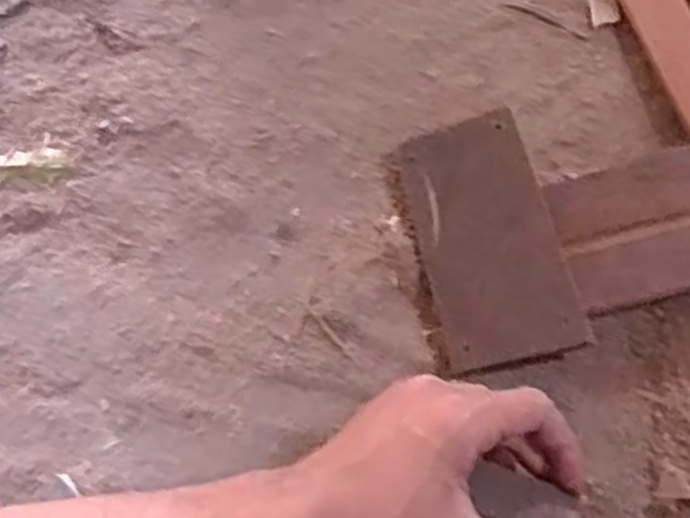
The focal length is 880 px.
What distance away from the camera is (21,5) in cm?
60.0

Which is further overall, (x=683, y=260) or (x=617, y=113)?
(x=617, y=113)

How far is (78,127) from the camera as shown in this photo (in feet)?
1.897

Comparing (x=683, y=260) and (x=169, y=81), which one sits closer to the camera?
(x=683, y=260)

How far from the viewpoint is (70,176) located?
0.571m

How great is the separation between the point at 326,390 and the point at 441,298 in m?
0.086

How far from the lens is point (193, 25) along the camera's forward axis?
59.2 centimetres

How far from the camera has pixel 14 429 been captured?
53.1 cm

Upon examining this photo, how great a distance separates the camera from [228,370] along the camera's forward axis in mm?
527

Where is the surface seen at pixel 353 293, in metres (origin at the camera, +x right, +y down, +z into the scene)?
(0.005, 0.020, 0.538)

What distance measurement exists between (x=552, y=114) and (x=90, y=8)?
0.321 metres

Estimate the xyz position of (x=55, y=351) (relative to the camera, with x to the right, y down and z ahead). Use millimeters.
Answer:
(-178, 56, 540)

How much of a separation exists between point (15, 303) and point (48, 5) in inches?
8.34

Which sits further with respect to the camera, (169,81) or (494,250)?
(169,81)

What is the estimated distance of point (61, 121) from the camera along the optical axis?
1.903ft

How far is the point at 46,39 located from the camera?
0.593 m

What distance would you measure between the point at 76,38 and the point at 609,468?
43.4cm

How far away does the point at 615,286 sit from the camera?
0.506 meters

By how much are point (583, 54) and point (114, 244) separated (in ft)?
1.074

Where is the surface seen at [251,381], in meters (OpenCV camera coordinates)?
(-0.055, 0.071, 0.524)

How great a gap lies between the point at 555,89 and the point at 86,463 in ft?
1.210
